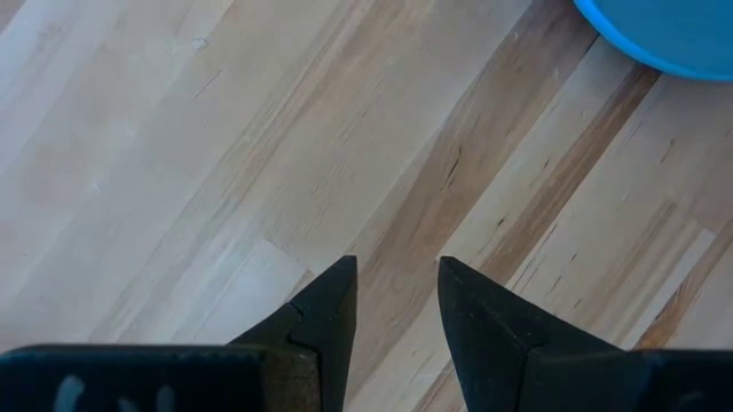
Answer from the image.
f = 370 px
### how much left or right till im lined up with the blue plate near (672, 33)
About 15.9 cm right, I think.

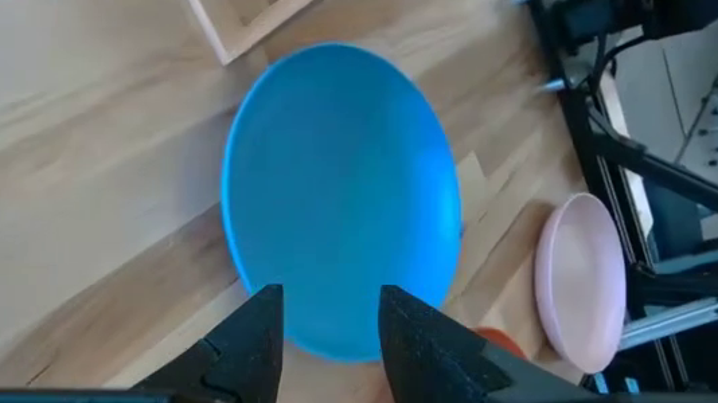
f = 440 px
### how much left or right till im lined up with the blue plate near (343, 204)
About 2.1 cm right, I think.

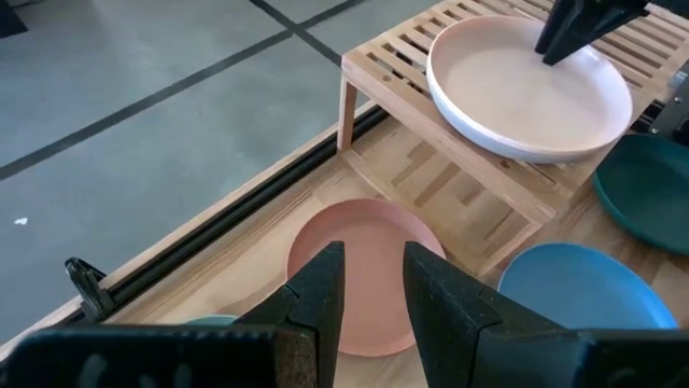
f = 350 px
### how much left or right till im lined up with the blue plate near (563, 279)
About 25.3 cm right, I think.

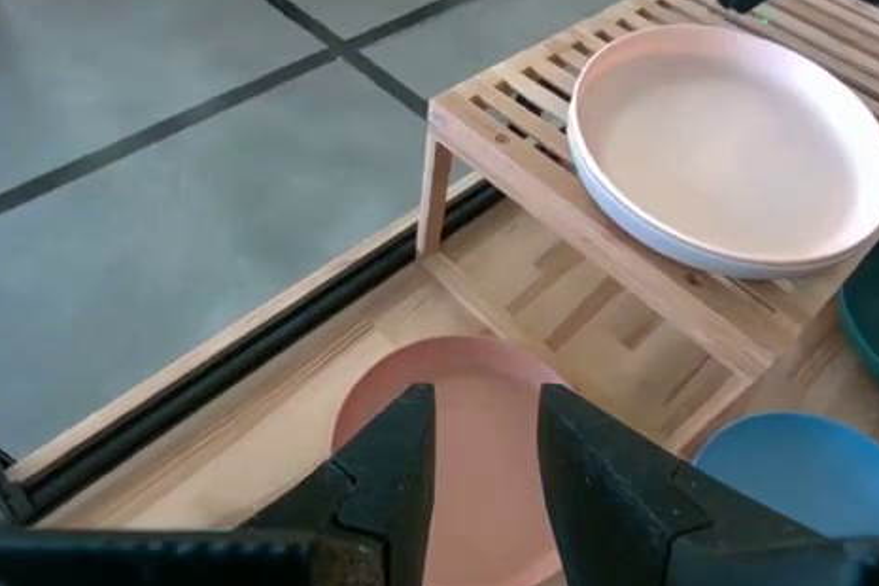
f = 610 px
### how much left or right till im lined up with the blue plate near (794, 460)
About 25.0 cm right, I think.

